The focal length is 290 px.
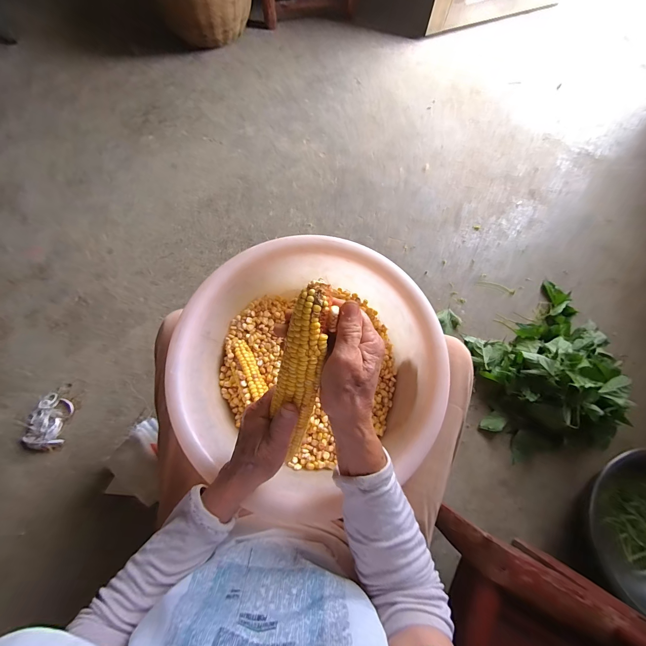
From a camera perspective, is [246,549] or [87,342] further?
[87,342]

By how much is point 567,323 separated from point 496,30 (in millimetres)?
1257

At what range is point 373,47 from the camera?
3.850 ft

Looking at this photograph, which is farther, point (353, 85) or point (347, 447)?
point (353, 85)

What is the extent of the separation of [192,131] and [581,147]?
1.372 m

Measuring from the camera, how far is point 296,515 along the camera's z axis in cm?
35.4

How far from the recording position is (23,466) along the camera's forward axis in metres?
0.738

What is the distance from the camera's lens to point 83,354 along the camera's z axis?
799 mm

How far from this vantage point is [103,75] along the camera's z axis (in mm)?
1061

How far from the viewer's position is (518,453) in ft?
2.373

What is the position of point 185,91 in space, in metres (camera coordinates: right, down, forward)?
(-0.498, -0.835, 1.063)

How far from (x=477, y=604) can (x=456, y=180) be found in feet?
3.464

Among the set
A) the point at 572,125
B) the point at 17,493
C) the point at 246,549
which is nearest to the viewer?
the point at 246,549

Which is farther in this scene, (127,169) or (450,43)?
(450,43)

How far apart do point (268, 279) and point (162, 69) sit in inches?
46.51

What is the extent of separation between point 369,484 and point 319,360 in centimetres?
12.3

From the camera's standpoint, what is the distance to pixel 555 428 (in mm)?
694

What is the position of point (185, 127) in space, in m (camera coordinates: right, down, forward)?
(-0.476, -0.677, 1.018)

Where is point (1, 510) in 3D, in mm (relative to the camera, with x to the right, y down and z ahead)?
(-779, 454, 712)

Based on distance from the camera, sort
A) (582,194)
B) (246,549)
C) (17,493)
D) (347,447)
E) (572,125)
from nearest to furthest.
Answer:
(347,447) → (246,549) → (17,493) → (582,194) → (572,125)

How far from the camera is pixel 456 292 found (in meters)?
0.856

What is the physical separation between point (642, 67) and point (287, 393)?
6.543 feet

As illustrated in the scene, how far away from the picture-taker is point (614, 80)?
1.190m
